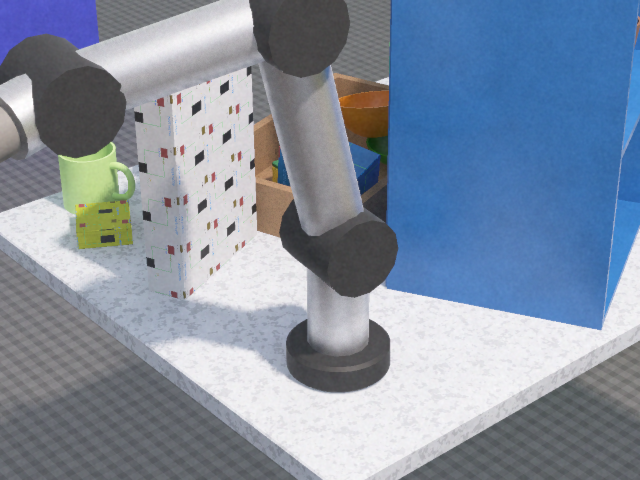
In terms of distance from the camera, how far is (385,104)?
2093 millimetres

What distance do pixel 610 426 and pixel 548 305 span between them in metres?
1.208

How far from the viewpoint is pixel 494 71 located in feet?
5.066

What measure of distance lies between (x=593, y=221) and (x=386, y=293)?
0.946 ft

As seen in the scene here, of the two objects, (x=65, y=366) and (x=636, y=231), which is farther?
(x=65, y=366)

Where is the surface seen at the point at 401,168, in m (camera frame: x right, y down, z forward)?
(0.099, -0.086, 1.648)

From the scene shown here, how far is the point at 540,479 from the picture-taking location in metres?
2.645

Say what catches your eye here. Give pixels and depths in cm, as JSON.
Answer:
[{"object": "box", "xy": [103, 224], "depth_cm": 183.8}]

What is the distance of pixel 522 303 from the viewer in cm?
167.5

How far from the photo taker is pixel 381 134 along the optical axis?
2017 millimetres

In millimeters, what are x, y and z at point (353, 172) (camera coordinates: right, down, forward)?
(36, -72, 1449)

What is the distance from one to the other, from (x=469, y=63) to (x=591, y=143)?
16.5 centimetres

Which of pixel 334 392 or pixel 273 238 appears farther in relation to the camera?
pixel 273 238

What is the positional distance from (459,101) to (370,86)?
0.558 meters

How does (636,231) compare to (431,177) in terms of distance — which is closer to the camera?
(431,177)

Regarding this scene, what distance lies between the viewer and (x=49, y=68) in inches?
50.28

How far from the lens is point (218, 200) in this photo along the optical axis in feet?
5.709

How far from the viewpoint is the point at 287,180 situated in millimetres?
1863
